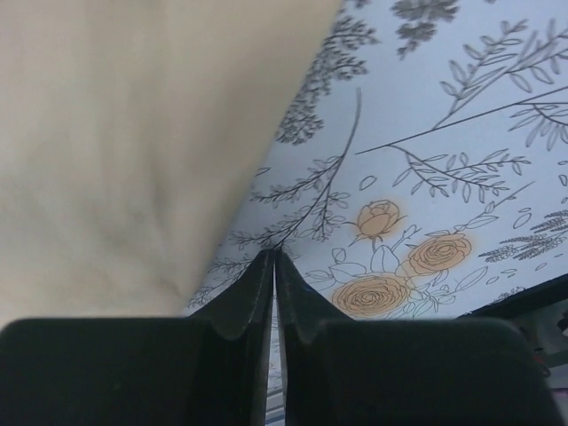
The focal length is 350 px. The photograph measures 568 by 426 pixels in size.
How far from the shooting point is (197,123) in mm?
104

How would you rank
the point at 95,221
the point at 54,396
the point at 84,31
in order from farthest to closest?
1. the point at 95,221
2. the point at 84,31
3. the point at 54,396

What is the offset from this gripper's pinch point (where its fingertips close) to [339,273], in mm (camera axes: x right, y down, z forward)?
(30, 9, 11)

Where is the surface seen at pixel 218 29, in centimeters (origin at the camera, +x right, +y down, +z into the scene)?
(-1.4, -4.6, 8.6)

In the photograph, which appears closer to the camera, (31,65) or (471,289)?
(31,65)

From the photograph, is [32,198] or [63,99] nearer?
[63,99]

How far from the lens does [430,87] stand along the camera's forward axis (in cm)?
9.9

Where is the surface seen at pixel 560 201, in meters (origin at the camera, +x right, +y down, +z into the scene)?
(0.109, -0.006, 0.133)

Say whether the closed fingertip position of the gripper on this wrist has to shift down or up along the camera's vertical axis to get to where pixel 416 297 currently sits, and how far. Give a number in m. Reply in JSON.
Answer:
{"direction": "down", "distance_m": 0.024}

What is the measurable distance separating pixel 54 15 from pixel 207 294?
0.124 metres

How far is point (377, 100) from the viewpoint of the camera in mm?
101

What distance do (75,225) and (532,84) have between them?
0.160 m

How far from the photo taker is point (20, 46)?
87 millimetres

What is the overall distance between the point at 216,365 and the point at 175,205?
0.098 m

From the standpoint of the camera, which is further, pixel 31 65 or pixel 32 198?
pixel 32 198

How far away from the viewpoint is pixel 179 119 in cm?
10.3

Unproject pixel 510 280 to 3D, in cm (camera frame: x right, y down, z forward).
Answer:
(11.6, 3.2, 17.1)

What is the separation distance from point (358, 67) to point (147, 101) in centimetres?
6.0

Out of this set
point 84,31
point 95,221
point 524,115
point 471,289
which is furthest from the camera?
point 471,289

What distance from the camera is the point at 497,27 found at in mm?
88

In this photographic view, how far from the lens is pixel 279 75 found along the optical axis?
0.312ft

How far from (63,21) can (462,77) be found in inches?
4.13

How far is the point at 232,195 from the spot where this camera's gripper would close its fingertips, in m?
0.038

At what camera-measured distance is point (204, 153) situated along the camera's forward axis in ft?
0.366

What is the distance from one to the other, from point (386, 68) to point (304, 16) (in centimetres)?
2.7

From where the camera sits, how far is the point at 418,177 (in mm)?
122

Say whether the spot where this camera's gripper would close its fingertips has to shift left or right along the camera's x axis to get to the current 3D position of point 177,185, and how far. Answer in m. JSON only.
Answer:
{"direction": "left", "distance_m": 0.033}
